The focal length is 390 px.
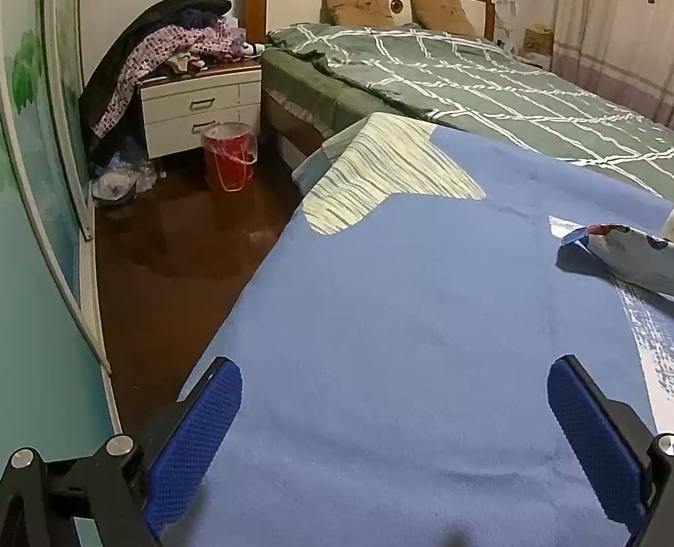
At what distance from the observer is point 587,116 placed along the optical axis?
4.367 ft

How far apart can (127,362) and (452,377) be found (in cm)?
110.4

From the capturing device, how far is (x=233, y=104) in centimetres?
165.3

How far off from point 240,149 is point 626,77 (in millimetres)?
2769

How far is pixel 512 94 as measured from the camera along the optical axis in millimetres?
1368

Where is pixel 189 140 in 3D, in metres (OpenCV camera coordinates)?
(-0.696, -0.600, 1.657)

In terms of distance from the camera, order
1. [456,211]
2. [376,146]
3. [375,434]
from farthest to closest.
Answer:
[376,146]
[456,211]
[375,434]

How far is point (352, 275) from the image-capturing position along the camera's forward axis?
222mm

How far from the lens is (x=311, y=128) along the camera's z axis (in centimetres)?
142.2

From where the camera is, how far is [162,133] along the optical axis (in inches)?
62.10

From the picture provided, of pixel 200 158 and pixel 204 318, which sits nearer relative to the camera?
pixel 204 318

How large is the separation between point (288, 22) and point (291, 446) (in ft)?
7.212

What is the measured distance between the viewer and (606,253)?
0.231 m

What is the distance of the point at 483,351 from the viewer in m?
0.185

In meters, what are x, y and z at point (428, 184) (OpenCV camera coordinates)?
(0.072, -0.070, 0.300)

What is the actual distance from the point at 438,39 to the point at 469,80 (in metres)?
0.657

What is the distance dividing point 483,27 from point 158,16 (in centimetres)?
226.6

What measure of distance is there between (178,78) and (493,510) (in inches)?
70.60

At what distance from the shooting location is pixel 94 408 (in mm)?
730

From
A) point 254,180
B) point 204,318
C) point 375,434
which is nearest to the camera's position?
point 375,434

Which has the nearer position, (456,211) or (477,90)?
(456,211)

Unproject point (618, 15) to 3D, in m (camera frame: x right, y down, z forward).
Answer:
(2.067, -1.979, 1.923)

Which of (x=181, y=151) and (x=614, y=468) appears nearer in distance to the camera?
(x=614, y=468)
